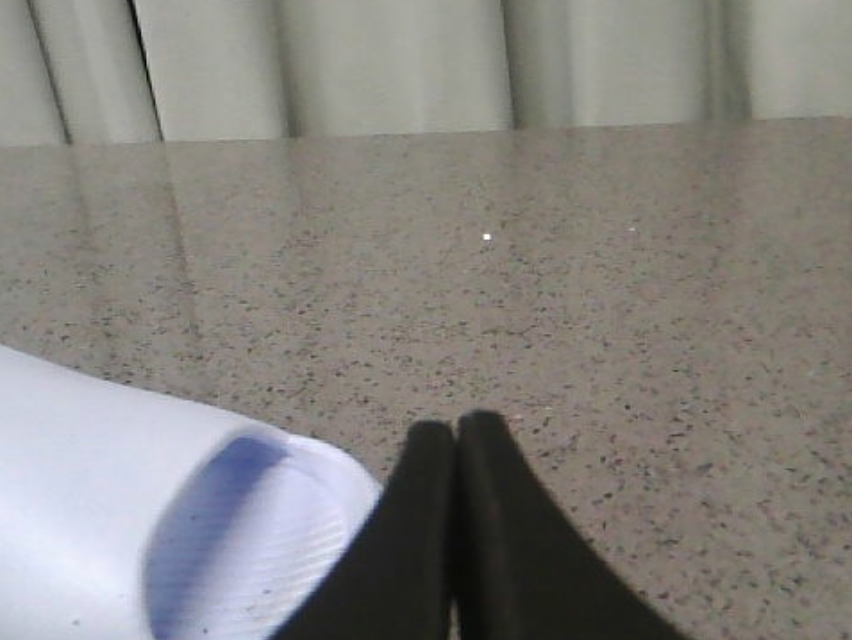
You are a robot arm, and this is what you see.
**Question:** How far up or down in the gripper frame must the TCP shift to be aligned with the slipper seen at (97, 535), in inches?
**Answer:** 2.1 in down

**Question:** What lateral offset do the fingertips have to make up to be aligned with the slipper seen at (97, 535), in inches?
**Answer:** 3.0 in left

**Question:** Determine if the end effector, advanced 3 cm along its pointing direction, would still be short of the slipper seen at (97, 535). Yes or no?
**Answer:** yes

